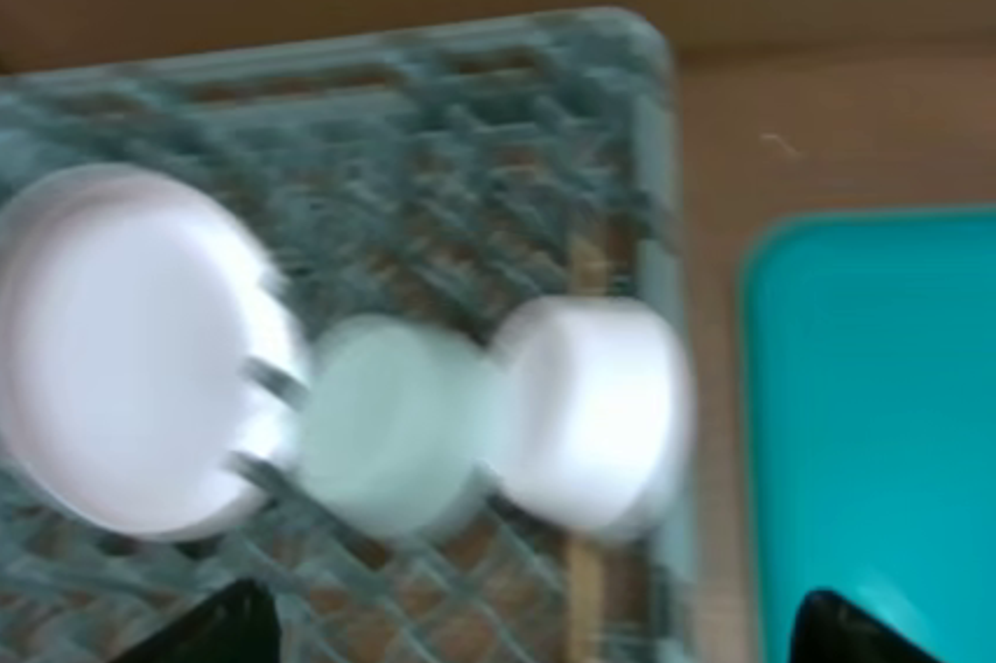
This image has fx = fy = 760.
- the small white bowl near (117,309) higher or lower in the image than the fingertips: higher
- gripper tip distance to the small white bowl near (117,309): 36.6 centimeters
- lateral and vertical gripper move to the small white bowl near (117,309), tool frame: left: 21.5 centimeters; down: 8.0 centimeters
